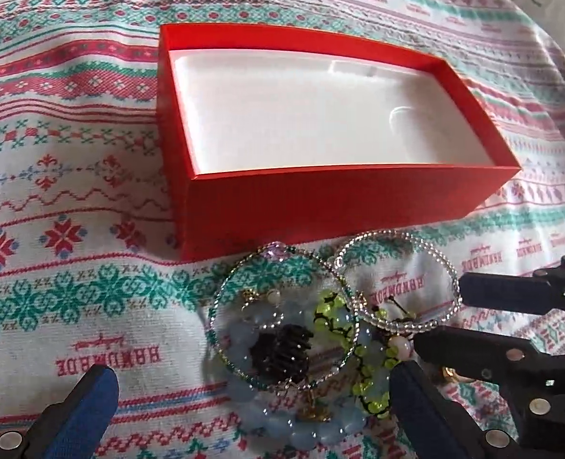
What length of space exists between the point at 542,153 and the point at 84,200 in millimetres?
432

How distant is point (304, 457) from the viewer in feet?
0.40

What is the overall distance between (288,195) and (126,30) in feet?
0.54

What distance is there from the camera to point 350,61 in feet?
0.60

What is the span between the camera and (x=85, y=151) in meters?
0.14

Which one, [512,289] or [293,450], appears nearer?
[293,450]

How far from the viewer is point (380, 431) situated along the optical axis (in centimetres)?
13.3

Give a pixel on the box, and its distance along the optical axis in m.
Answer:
(327, 208), 0.140 m

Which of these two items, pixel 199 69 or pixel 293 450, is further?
pixel 199 69

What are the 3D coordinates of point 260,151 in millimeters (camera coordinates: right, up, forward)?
(-9, 32, 140)

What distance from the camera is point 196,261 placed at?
146 mm

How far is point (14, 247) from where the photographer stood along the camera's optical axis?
0.349 ft

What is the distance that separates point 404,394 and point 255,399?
6.0 cm

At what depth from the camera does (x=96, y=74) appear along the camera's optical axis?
16.2 centimetres

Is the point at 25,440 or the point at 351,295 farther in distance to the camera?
the point at 351,295

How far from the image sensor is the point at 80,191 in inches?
5.01

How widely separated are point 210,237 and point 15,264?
0.08 meters

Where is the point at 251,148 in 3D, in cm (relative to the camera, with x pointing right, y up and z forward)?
(-1.2, 3.3, 14.0)
